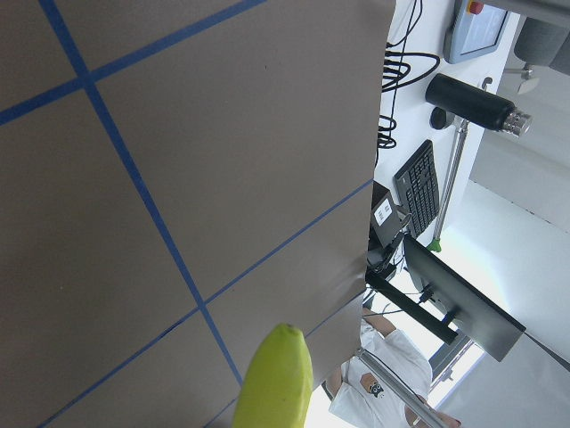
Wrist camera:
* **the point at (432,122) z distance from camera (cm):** 106.1
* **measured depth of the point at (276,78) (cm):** 49.1
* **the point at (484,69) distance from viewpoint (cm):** 109.7
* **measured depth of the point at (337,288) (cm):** 97.0
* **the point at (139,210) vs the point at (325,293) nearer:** point at (139,210)
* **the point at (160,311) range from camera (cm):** 58.6
